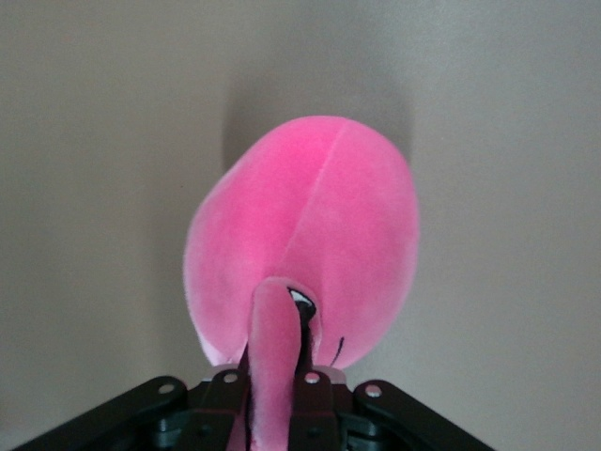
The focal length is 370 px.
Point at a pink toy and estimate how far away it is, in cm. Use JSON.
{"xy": [312, 216], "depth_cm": 16.7}
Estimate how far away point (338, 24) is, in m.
0.255
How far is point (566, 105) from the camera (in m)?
0.243
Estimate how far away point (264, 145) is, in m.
0.181
